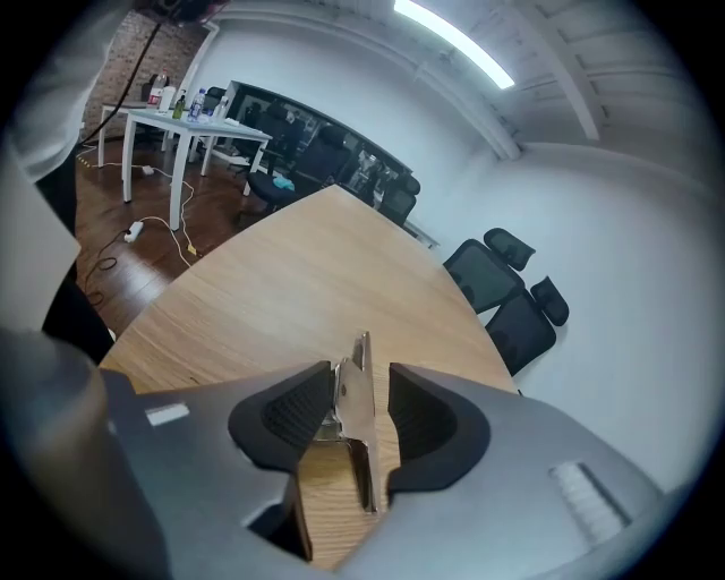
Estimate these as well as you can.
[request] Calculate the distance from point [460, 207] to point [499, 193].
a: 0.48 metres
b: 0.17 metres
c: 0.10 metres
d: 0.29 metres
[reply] a: 0.48 metres
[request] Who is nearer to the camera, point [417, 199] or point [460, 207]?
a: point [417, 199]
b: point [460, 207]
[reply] b: point [460, 207]
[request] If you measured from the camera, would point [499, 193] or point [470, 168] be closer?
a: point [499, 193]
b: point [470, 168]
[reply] a: point [499, 193]
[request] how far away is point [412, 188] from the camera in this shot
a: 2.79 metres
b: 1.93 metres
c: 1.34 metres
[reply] c: 1.34 metres
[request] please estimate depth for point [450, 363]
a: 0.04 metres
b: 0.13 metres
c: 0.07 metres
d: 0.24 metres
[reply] d: 0.24 metres
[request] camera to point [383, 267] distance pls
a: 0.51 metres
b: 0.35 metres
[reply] b: 0.35 metres
